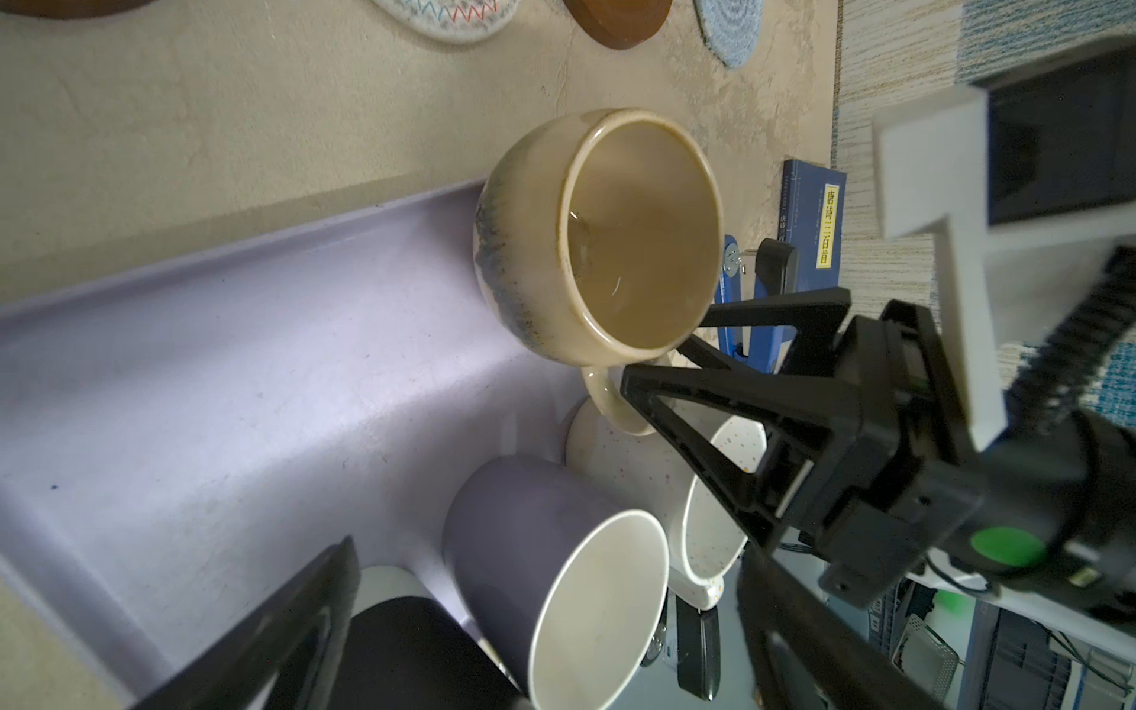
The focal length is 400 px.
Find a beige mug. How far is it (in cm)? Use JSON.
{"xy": [565, 291], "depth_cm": 12.7}
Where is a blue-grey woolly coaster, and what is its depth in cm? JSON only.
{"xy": [723, 28], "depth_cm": 30.5}
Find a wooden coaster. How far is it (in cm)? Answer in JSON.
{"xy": [617, 23], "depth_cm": 22.9}
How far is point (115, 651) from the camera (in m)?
0.14
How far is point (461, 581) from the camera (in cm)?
18.7
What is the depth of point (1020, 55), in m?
0.40
